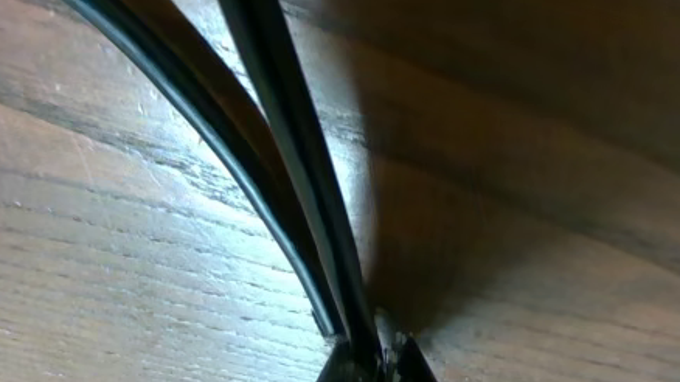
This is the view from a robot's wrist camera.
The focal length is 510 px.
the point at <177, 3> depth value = 6 centimeters
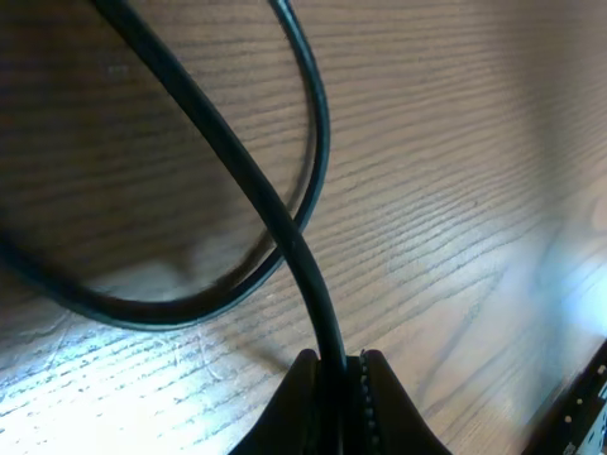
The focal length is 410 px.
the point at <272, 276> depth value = 13 centimeters
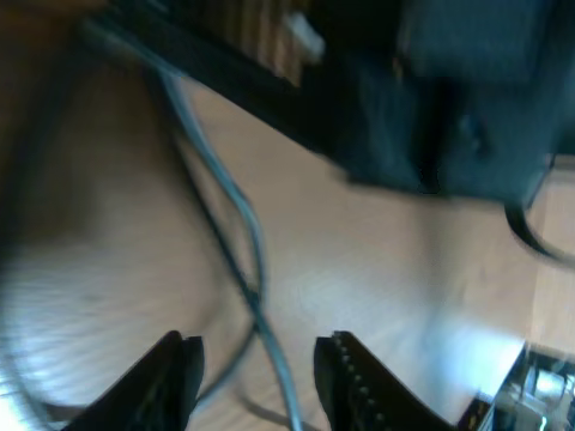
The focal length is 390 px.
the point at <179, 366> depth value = 9 centimeters
